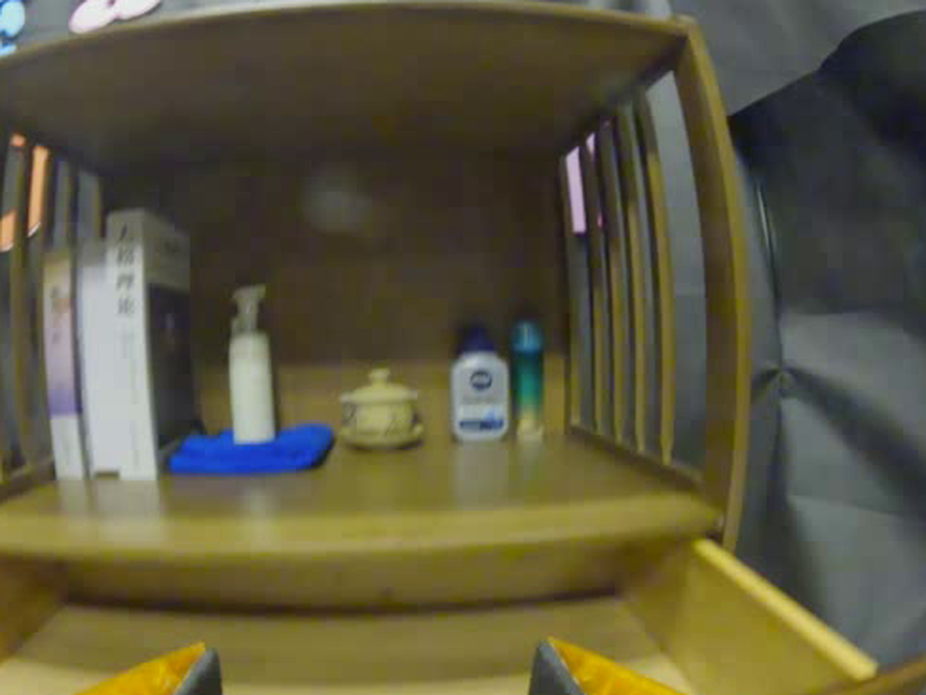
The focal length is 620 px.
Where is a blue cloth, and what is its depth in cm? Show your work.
Pixel: (207, 454)
Opposite edges: (168, 460), (331, 444)
Size in the image = √((331 − 168)² + (460 − 444)²) = 164 px
True size ≈ 15.6 cm
Distance from the camera = focal length × true size / size in the image = 620 × 15.6 / 164 = 59.0 cm
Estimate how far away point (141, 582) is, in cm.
48.7
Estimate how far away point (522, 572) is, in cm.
48.6
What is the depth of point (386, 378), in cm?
65.8
